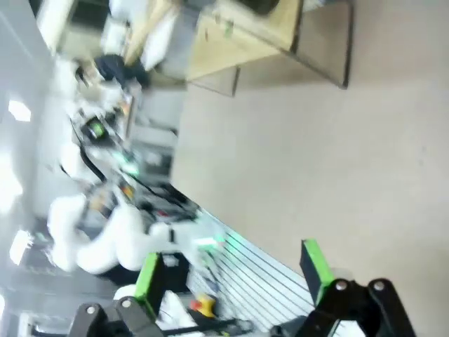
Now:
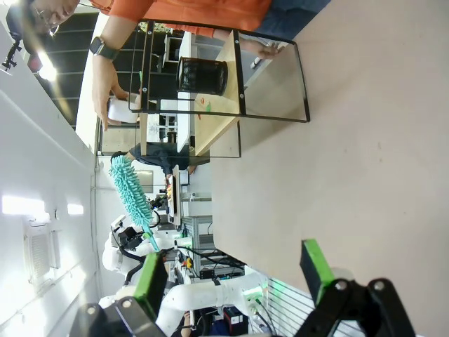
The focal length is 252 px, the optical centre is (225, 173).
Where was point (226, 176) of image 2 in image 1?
[206, 112]
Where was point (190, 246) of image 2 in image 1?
[135, 174]
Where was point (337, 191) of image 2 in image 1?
[359, 173]
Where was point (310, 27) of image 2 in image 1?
out of view
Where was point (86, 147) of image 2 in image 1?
[48, 49]
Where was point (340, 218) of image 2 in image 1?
[354, 202]
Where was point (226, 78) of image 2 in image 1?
[274, 6]
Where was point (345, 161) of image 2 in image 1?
[380, 145]
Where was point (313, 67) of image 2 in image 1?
[369, 35]
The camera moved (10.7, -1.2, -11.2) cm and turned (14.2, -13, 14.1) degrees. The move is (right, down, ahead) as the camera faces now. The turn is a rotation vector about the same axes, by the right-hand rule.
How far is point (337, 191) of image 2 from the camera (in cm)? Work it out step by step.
In image 1: (359, 173)
Lens distortion: too large to triangulate
Estimated depth ≈ 43.8 cm
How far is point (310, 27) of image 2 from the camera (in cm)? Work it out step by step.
In image 1: out of view, so can't triangulate
Estimated depth ≈ 47.5 cm
